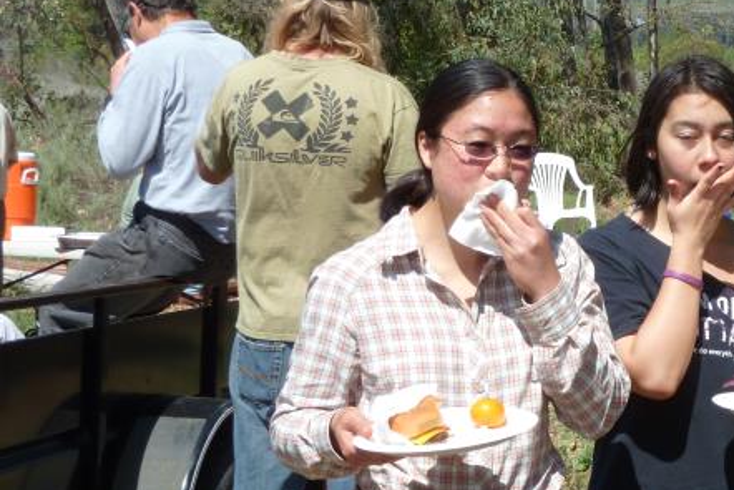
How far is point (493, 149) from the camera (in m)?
3.360
